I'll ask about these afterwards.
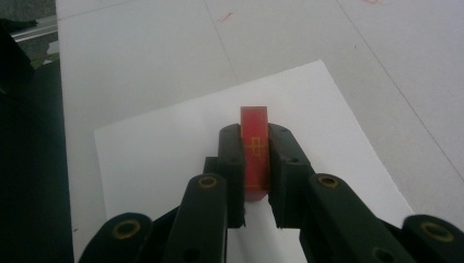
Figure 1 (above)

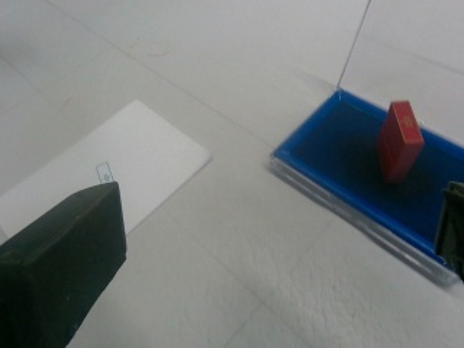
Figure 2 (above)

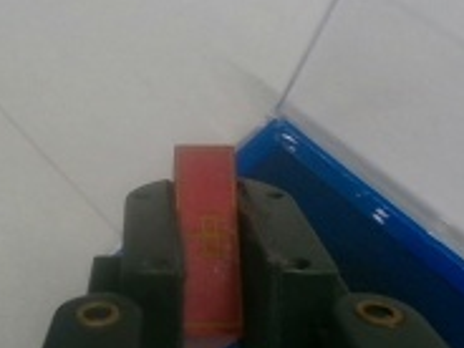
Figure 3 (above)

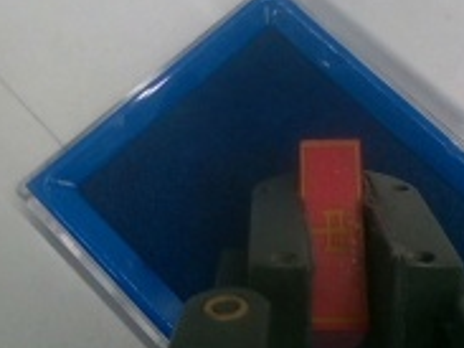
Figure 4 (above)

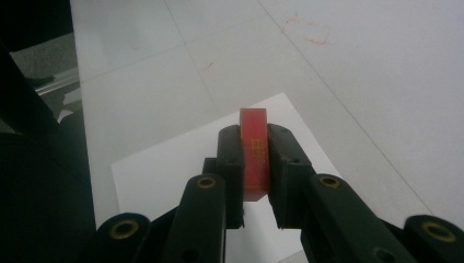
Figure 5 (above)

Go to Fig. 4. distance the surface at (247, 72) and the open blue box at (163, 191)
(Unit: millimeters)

Approximately 38 mm

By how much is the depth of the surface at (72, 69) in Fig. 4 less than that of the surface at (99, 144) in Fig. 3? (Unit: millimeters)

49 mm

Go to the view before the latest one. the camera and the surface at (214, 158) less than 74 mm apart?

Nope

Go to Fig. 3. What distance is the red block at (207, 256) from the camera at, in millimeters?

Approximately 92 mm

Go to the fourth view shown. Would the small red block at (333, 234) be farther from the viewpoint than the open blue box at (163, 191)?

Nope

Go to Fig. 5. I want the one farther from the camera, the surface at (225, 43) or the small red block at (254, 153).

The surface at (225, 43)

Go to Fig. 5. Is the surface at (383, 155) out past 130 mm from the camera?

Yep

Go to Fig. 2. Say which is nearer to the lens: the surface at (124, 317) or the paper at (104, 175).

The surface at (124, 317)

